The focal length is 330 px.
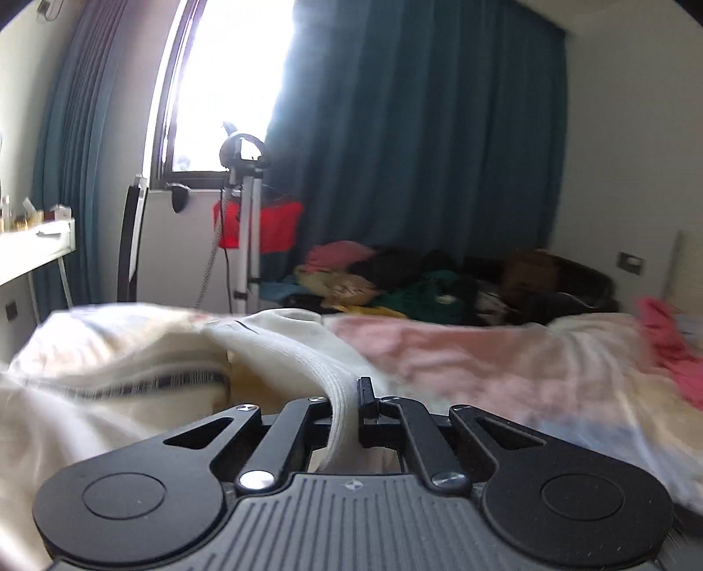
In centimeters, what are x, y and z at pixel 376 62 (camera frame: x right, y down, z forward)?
(10.5, -124.2, 130.8)

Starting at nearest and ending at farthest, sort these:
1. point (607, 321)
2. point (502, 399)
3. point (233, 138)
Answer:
point (502, 399), point (607, 321), point (233, 138)

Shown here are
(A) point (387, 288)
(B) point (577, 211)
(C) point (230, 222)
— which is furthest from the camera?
(B) point (577, 211)

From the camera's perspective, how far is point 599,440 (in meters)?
0.38

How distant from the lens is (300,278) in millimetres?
1393

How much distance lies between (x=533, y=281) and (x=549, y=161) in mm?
877

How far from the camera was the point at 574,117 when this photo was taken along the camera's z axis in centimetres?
149.6

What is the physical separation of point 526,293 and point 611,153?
113.1cm

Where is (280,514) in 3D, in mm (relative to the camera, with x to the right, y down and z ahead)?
(-14, 38, 50)

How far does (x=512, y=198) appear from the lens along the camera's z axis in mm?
1708

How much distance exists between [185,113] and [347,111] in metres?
0.90

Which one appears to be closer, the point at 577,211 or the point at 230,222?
the point at 230,222

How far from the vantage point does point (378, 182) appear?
5.143 ft

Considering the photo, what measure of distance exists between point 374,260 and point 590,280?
3.839 ft

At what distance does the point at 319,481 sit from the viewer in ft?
0.20

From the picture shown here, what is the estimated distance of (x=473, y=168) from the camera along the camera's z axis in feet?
5.19

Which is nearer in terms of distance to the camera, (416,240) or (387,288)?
(387,288)

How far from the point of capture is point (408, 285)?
133.5cm

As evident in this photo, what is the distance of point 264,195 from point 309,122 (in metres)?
0.50

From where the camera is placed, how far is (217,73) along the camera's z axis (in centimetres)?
131.9

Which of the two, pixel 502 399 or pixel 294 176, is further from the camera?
pixel 294 176

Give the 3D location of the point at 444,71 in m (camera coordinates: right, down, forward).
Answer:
(0.482, -1.274, 1.378)

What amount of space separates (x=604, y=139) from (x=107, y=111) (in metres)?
2.81
